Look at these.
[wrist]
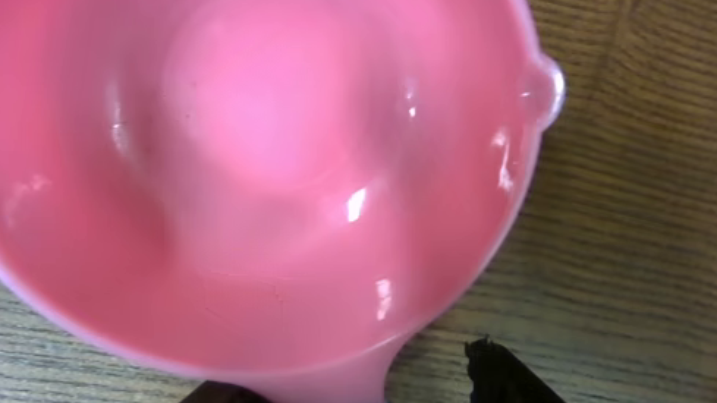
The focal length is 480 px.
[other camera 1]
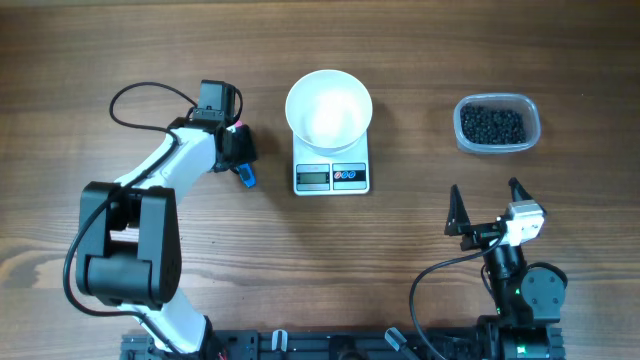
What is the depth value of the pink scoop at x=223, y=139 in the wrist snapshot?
8.7 centimeters

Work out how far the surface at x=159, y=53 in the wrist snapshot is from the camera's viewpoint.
8.3 centimeters

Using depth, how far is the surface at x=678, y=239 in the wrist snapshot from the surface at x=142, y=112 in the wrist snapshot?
11.8 centimeters

